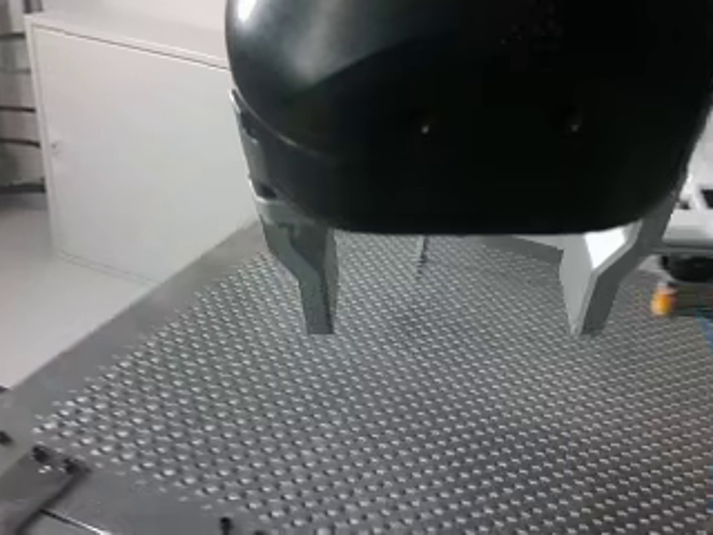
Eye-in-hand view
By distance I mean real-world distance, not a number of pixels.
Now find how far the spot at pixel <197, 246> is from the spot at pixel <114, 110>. 1.4 feet
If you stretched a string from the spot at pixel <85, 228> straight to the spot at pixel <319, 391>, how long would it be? 5.5 feet
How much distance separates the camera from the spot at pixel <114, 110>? 6.2 feet
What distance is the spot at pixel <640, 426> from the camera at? 2.2 feet
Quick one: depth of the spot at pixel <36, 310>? 6.7 feet
